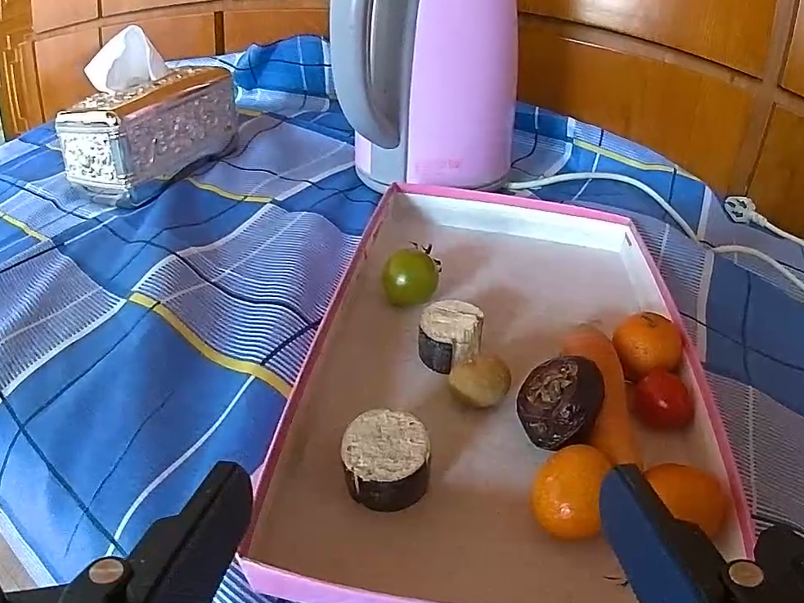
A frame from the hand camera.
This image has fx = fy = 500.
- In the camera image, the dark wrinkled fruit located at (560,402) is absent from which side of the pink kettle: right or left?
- Left
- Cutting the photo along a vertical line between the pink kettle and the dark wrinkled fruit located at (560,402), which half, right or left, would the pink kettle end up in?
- Left
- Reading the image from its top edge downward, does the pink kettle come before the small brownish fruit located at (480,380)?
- Yes
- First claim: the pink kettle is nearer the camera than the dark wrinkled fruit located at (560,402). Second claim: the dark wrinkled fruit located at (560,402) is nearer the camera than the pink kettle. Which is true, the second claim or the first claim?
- The second claim
